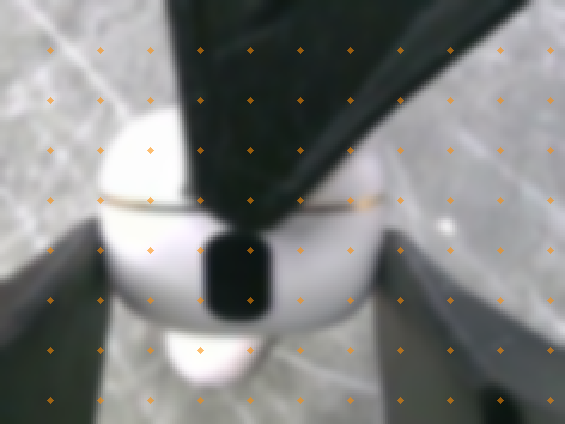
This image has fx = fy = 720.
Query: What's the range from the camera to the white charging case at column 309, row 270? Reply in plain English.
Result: Approximately 130 millimetres.
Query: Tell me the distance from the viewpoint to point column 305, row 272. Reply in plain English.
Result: Approximately 130 millimetres.
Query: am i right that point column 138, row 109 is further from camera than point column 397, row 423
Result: yep
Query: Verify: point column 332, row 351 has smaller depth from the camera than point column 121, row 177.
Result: nope
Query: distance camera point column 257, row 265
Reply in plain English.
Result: The camera is 129 millimetres from point column 257, row 265.
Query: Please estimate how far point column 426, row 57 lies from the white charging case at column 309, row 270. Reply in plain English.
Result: I'd say 49 millimetres.
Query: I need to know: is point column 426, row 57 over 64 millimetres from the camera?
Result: yep
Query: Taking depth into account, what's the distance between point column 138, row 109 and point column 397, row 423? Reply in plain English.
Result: About 300 millimetres apart.
